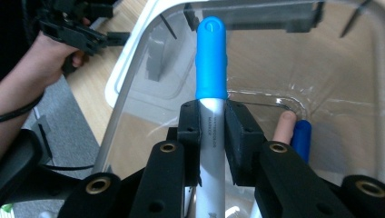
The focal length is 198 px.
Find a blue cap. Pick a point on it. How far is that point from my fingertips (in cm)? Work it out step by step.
Where the fingertips would meet: pixel (207, 120), depth ~ 11.2 cm
Blue cap: pixel (210, 68), depth ~ 10.6 cm
Ahead = object depth - fingertip depth = 10.6 - 11.2 = -0.6 cm
Right of the fingertips ~ 0.1 cm
Down from the fingertips ~ -2.8 cm
Total distance = sqrt(ahead**2 + right**2 + down**2) = sqrt((-0.6)**2 + 0.1**2 + (-2.8)**2) = 2.9 cm
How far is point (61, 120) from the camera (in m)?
1.285
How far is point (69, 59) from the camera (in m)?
0.359
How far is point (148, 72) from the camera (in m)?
0.314
